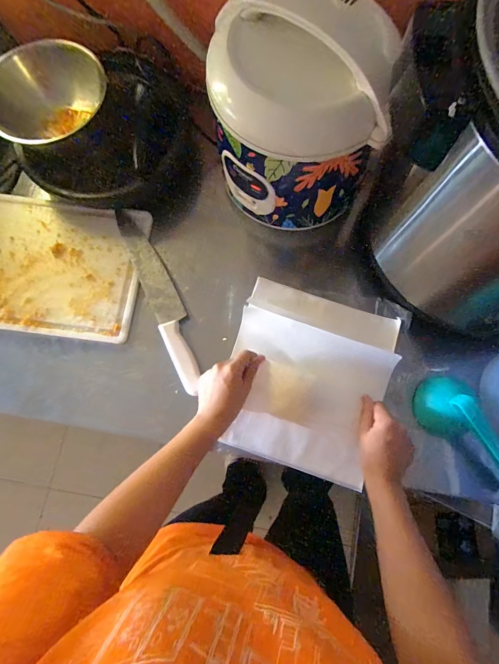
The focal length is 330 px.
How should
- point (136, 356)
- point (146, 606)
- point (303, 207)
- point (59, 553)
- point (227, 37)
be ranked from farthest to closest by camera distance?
point (136, 356) > point (303, 207) > point (227, 37) > point (59, 553) > point (146, 606)

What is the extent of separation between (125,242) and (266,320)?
0.287m

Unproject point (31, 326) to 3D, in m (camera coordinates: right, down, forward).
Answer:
(-0.357, -0.009, 0.547)

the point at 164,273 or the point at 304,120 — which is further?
the point at 164,273

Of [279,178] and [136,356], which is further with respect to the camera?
[136,356]

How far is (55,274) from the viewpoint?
1.867 ft

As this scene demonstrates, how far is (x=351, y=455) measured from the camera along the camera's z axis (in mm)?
485

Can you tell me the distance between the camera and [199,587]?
0.818 ft

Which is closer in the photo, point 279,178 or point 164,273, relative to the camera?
point 279,178

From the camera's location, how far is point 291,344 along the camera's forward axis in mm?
516

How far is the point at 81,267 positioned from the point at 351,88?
48.6 cm

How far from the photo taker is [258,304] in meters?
0.556

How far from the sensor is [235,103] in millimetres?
426

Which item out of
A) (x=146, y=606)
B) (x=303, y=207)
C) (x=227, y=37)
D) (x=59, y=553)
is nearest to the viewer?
(x=146, y=606)

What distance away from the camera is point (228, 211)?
0.641m

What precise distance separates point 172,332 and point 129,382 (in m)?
0.117

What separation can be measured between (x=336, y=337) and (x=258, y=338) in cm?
12.3

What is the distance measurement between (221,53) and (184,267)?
0.982 feet

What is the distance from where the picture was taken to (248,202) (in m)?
0.531

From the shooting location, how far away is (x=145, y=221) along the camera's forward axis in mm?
599

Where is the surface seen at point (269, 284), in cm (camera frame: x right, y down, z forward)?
(3.6, -8.0, 56.2)

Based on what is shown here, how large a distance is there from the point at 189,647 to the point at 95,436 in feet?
1.392

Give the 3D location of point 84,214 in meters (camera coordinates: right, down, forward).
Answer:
(-0.289, -0.207, 0.589)
